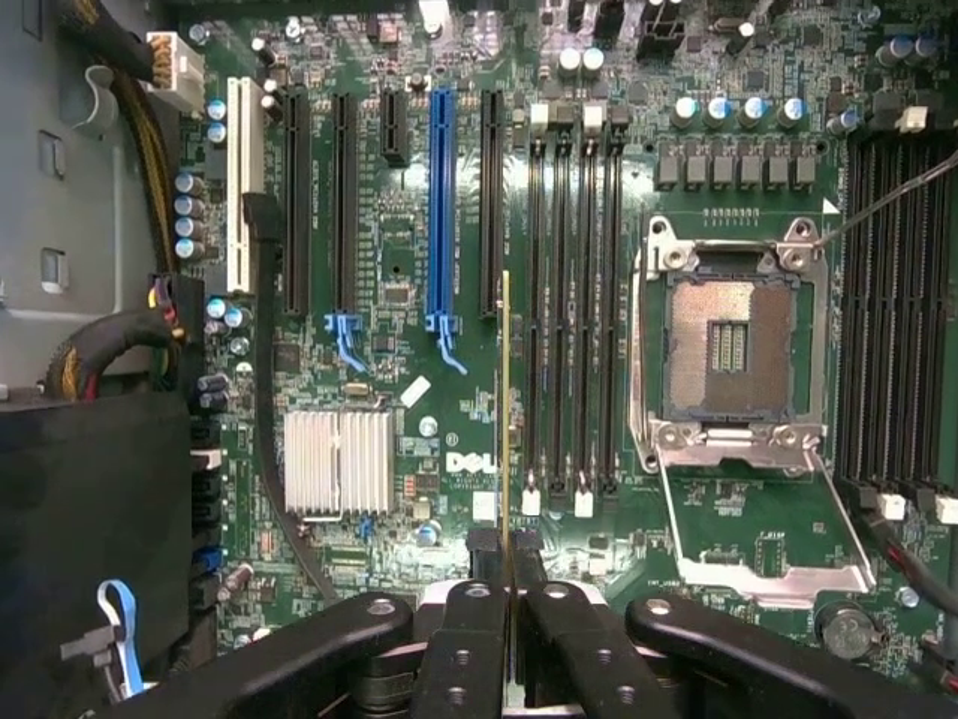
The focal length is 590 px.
gripper aperture needed for the finned silver heatsink?
1) 0.045 meters
2) 0.025 meters
1
Kindly provide the distance between the finned silver heatsink located at (337,453) and the motherboard located at (580,318).
1) 0.114 meters
2) 0.026 meters
3) 0.054 meters
4) 0.239 meters
1
From this vantage point, how far off is the motherboard?
1) 0.109 meters
2) 0.238 meters
2
